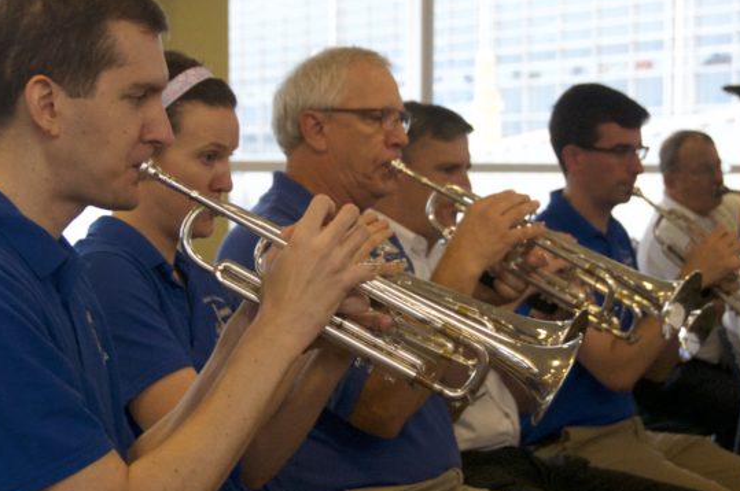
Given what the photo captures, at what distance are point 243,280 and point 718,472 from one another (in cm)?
219

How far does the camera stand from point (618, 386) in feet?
13.3

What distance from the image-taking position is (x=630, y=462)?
410 cm

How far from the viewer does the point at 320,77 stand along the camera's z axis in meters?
3.53

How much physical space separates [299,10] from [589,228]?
574 cm

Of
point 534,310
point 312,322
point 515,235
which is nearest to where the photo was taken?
point 312,322

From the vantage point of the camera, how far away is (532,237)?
3.69 meters

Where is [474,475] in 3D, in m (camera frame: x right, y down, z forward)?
(0.25, 0.55, 3.69)

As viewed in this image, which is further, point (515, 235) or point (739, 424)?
point (739, 424)

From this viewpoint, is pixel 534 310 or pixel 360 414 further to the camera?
pixel 534 310

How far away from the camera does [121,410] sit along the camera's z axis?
226cm

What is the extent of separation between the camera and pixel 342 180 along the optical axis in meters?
3.49

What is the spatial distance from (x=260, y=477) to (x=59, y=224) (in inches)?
30.4

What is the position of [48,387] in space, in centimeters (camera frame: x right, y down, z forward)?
(-38, 17, 185)

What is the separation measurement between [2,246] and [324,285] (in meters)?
0.43

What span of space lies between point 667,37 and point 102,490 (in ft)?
30.2

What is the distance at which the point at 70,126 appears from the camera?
2048 millimetres

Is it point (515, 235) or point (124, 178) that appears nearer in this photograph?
point (124, 178)

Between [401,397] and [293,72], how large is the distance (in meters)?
0.97

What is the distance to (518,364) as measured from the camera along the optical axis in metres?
2.94

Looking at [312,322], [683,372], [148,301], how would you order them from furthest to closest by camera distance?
[683,372] → [148,301] → [312,322]

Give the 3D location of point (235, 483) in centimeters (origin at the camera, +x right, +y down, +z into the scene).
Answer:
(-23, 41, 267)

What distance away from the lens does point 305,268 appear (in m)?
2.11
